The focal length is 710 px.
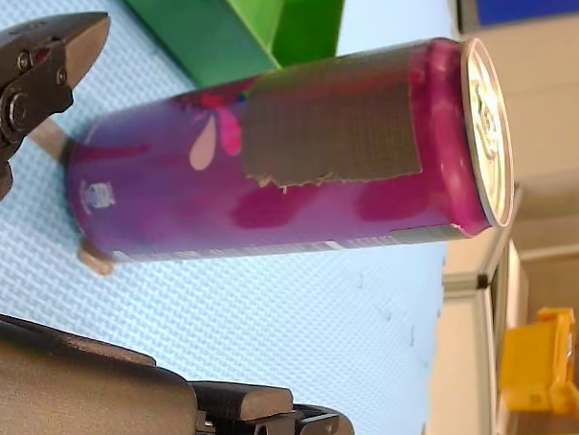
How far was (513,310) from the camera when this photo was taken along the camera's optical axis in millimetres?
1568

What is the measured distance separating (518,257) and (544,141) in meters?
0.336

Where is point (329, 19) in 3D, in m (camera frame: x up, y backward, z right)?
(0.112, -0.384, 0.023)

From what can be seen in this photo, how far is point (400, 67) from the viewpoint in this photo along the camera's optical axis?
0.185m

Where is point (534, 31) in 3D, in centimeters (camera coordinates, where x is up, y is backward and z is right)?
(54.0, -184.6, 72.7)

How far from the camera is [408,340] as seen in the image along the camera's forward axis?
21.58 inches

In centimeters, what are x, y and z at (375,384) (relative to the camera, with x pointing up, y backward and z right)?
(-12.1, -48.5, 6.2)

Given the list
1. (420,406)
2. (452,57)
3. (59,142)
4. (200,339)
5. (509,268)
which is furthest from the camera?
(509,268)

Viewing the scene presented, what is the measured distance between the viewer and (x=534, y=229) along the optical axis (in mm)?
1801

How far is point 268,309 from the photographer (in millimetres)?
370

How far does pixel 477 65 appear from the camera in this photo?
190 mm

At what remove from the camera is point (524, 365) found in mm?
1430

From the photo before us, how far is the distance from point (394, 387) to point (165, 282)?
0.907ft

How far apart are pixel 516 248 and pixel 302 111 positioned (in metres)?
1.684

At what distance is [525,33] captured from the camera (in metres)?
1.858

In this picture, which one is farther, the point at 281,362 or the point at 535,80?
the point at 535,80

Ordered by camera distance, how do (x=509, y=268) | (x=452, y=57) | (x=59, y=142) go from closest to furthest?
1. (x=452, y=57)
2. (x=59, y=142)
3. (x=509, y=268)

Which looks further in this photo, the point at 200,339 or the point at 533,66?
the point at 533,66

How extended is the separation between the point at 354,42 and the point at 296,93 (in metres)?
0.322

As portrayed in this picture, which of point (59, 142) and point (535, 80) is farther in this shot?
point (535, 80)

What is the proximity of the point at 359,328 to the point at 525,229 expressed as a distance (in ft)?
4.847

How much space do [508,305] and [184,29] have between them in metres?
1.379

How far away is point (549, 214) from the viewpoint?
5.921 feet
